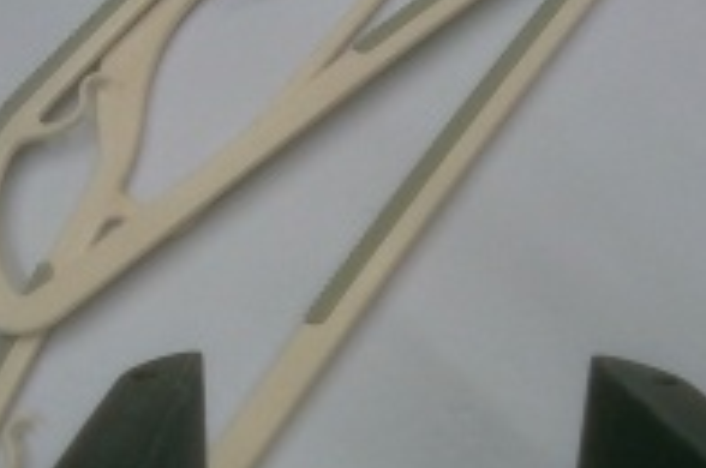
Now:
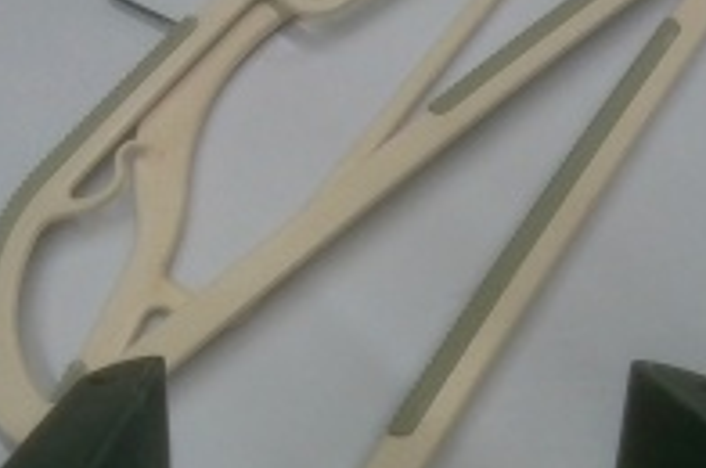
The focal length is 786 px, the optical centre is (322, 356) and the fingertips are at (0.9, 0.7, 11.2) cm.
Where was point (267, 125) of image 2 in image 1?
[215, 61]
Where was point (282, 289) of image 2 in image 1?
[222, 203]
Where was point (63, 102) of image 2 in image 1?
[34, 39]
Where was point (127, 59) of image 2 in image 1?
[92, 0]
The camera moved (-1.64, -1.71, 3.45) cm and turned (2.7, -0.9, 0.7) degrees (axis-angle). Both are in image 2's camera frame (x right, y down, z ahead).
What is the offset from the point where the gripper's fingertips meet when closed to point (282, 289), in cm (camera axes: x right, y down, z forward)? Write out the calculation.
Same point in image 1: (222, 203)
Lens distortion: small
With the camera's turn undone = (222, 203) rotated by (-2.7, 0.9, -0.7) degrees = (234, 243)
Parallax in x = 234 - 282 = -48 px
Pixels from centre = 234 - 322 = -88 px
Depth = (focal length × move right - pixels from centre × move ahead) / parallax = (786 × (-1.64) - (-88) × 3.45) / (-48) = (-1289.04 - (-303.6)) / (-48) = -985.44 / (-48) = 20.5 cm
Right of the camera = (x - centre x) × depth / focal length = (282 - 322) × 20.5 / 786 = -1.0 cm
Down from the camera = (y - centre y) × depth / focal length = (289 - 356) × 20.5 / 786 = -1.7 cm
From the fingertips = (right, down, depth) - fingertips = (-1.0, -1.7, 20.5) - (0.9, 0.7, 11.2) = (-1.9, -2.4, 9.3) cm
Between the fingers? no
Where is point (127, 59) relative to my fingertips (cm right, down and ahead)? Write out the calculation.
Same point in image 1: (92, 0)
Lens distortion: small, but the shift is too small to rely on once the turn is undone
Depth ≈ 23.6 cm
Right of the camera = (x - centre x) × depth / focal length = (127 - 322) × 23.6 / 786 = -5.9 cm
Down from the camera = (y - centre y) × depth / focal length = (59 - 356) × 23.6 / 786 = -8.9 cm
From the fingertips = (right, down, depth) - fingertips = (-5.9, -8.9, 23.6) - (0.9, 0.7, 11.2) = (-6.8, -9.6, 12.4) cm
Between the fingers? no
